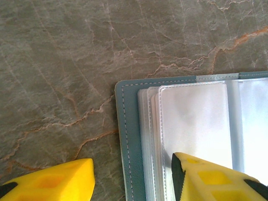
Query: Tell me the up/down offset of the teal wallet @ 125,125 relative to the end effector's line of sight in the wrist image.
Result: up: 1.9 cm
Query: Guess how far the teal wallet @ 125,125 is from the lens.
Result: roughly 9.3 cm
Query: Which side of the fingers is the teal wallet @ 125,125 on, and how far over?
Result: left: 0.5 cm
